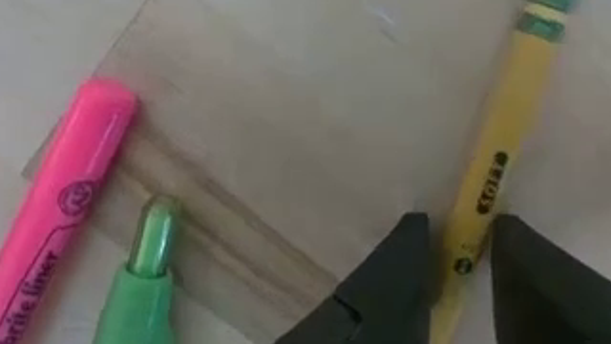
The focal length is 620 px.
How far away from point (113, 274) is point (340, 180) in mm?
39

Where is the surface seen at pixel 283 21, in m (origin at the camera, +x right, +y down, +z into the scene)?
(-0.003, -0.022, 0.093)

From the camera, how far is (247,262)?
10.4 cm

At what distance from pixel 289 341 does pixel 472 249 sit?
43 millimetres

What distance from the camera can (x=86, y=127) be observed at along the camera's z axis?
97 millimetres

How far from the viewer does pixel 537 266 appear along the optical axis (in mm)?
82

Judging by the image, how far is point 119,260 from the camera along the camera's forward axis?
0.104 m

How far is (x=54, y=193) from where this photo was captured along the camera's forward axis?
100mm

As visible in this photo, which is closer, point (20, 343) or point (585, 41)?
point (585, 41)

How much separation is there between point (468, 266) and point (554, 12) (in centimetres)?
4.3

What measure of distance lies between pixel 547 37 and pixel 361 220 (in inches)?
1.61

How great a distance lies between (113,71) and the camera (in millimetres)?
98

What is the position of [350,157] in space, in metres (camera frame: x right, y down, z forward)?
(0.007, -0.002, 0.098)

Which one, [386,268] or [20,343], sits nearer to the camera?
[386,268]

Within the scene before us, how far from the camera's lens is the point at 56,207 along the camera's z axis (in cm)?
10.0

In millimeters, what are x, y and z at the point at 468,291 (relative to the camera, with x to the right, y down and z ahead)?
(27, 20, 102)

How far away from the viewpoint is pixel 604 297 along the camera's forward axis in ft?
0.234

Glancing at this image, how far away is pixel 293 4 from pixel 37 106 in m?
0.042

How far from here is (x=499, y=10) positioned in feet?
0.292
